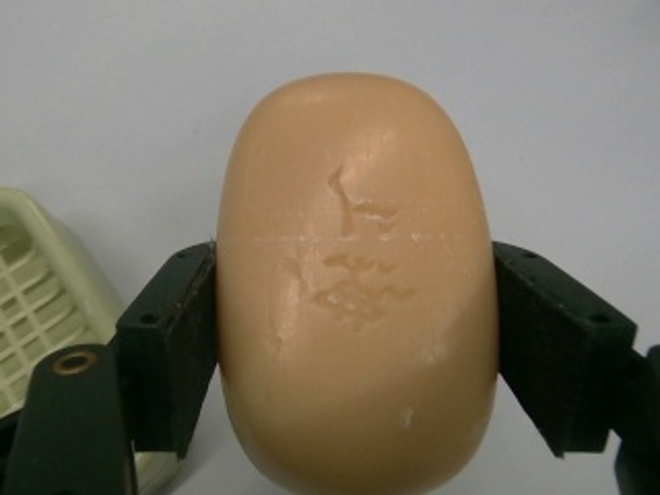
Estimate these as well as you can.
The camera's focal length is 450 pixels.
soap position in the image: x=357, y=279
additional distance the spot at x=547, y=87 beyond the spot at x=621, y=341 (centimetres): 16.3
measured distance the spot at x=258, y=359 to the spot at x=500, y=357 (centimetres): 4.8
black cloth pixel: Black cloth not found.
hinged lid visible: No.
